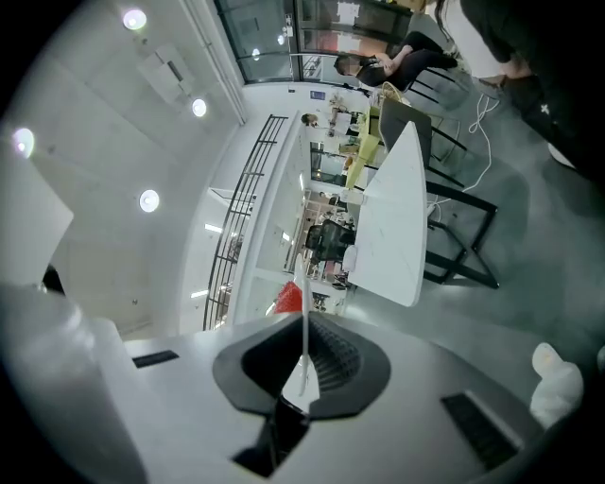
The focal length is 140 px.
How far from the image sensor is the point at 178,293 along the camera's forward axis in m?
3.678

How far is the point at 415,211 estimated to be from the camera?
0.374 meters

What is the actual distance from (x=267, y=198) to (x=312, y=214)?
4.505ft

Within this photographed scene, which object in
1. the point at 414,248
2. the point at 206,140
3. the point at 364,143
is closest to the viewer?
the point at 414,248

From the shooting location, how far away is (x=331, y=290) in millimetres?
3300

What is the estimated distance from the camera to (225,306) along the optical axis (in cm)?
370.1

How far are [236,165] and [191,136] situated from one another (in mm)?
1874

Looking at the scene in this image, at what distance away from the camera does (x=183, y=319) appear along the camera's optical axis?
15.058 feet

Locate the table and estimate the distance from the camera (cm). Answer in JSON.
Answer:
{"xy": [393, 227], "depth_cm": 50.4}

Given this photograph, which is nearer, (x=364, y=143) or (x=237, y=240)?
(x=364, y=143)

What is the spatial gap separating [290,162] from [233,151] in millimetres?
2203

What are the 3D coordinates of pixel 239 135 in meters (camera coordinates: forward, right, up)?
(4.423, -2.519, 4.088)

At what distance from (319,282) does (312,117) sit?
369.7 centimetres

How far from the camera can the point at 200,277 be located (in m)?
5.532

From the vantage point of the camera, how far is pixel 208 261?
5.902 m

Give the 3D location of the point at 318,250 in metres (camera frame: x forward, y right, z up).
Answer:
(1.753, 0.155, -0.106)

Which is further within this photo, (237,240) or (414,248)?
(237,240)

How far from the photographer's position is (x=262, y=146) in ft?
13.883

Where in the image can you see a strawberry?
(288, 298)
